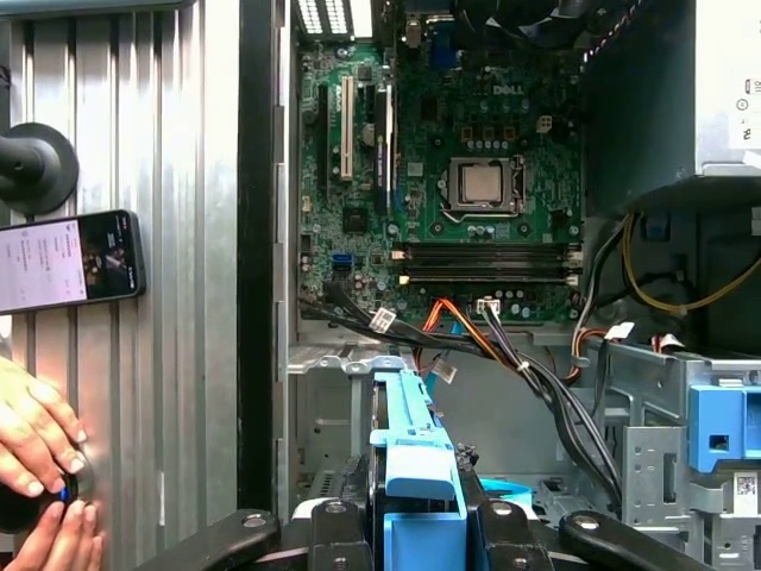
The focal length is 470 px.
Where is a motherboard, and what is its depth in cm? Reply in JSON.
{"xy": [442, 154], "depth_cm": 40.8}
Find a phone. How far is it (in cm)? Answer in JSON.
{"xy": [77, 261], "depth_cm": 41.7}
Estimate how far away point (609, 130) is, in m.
0.373
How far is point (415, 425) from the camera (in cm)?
15.1
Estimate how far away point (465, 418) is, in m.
0.427
